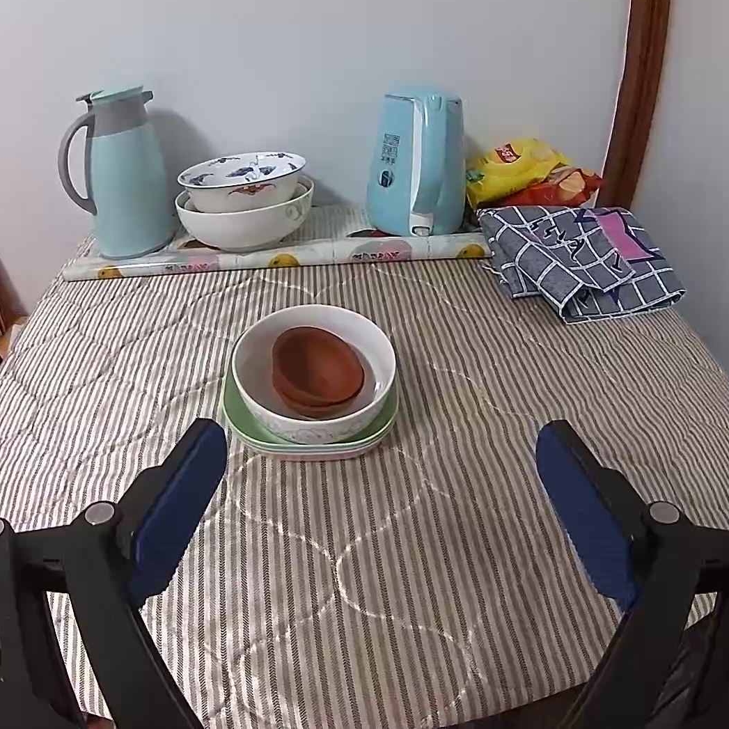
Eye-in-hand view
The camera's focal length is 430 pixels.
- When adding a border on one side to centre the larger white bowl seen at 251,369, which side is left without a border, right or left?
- right
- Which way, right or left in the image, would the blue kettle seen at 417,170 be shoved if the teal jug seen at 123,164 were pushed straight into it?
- right
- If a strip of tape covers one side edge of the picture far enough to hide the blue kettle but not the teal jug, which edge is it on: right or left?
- right
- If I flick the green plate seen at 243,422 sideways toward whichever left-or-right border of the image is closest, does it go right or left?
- left
